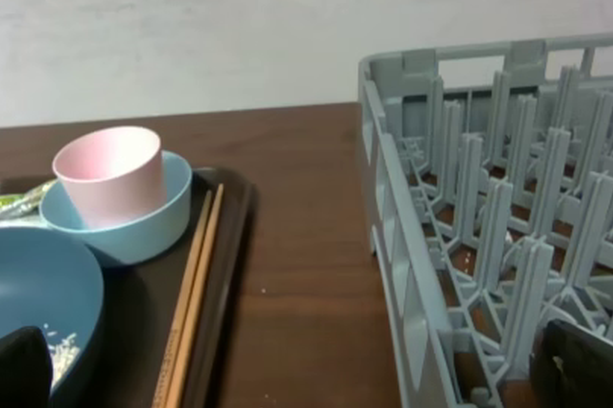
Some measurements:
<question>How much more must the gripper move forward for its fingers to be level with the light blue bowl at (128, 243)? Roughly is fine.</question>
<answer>Something like 24 cm.</answer>
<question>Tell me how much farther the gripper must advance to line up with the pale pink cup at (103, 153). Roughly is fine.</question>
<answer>I'd say 28 cm.</answer>
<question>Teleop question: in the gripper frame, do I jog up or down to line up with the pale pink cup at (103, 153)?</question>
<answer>To aim directly at the pale pink cup at (103, 153), the end effector must shift, in its own frame, down.</answer>
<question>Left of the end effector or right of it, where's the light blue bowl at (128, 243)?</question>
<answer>Pretty sure it's left.</answer>
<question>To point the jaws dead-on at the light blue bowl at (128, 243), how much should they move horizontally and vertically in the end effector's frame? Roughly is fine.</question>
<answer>Shift 12 cm to the left and 12 cm down.</answer>
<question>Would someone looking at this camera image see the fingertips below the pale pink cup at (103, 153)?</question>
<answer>Yes.</answer>
